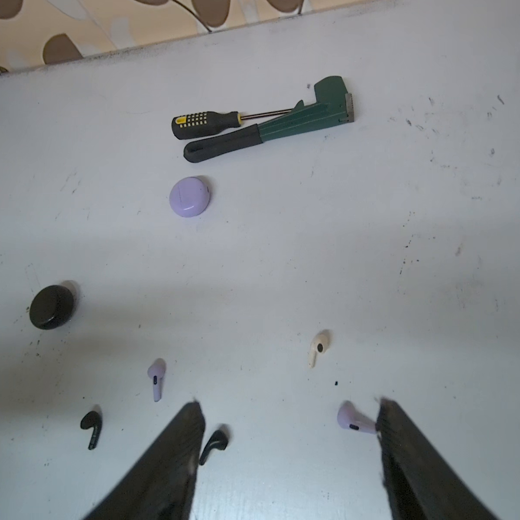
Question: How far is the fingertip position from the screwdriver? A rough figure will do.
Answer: About 369 mm.

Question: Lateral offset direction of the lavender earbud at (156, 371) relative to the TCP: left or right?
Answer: Confirmed: left.

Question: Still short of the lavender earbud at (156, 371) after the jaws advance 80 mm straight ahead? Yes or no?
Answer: yes

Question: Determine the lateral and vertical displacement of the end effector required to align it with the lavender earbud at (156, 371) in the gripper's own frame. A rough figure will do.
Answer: It's 131 mm to the left and 144 mm down in the gripper's frame.

